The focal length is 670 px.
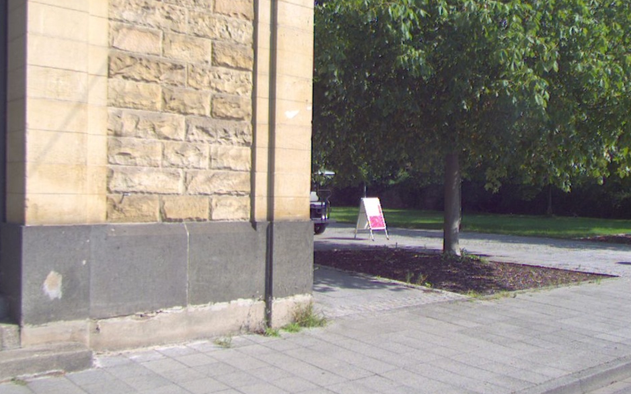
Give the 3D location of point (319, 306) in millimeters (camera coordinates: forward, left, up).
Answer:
(7067, -38, -1119)

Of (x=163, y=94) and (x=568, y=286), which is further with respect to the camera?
(x=568, y=286)

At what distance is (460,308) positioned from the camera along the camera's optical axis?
794 cm

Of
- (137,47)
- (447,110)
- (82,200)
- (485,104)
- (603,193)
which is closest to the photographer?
(82,200)

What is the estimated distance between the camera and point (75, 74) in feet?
17.4

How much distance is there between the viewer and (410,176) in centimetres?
2823

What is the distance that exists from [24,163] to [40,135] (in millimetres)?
243

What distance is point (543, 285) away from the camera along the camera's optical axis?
32.5 ft

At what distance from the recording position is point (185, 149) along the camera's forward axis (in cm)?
604

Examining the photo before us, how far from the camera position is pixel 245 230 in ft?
21.1

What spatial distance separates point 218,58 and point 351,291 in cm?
371

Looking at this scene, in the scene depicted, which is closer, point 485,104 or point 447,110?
point 447,110

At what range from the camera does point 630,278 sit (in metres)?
11.1

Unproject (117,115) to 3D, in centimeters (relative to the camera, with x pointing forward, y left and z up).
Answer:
(562, 167, 66)

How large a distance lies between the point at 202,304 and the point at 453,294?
3986mm

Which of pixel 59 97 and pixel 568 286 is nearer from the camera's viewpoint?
pixel 59 97

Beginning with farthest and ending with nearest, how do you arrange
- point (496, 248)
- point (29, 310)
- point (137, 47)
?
point (496, 248), point (137, 47), point (29, 310)

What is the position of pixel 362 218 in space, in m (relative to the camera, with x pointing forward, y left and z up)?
(18.94, -1.32, -0.59)

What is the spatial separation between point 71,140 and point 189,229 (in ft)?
4.27

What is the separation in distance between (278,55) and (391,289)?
3.78 m

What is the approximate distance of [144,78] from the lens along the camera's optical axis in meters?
5.78

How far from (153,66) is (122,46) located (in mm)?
307

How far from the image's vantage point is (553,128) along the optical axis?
1012 centimetres
